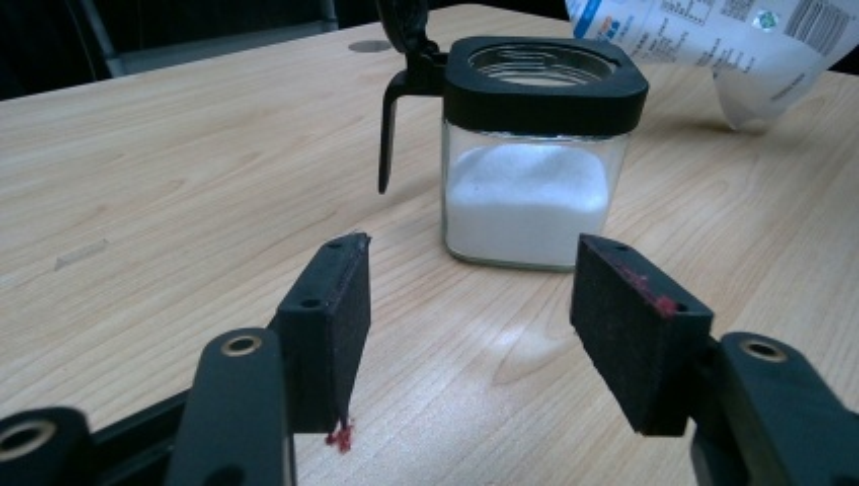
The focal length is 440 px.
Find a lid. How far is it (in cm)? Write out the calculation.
Pixel: (529, 86)
Edge pixels: (446, 83), (647, 90)
Apparent size = √((647 - 446)² + (90 - 83)²) = 201 px
Physical size ≈ 6.9 cm
Distance = focal length · physical size / apparent size = 440 · 6.9 / 201 = 15.1 cm
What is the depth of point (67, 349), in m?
0.17
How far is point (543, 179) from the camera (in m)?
0.17
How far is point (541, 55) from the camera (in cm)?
19.7
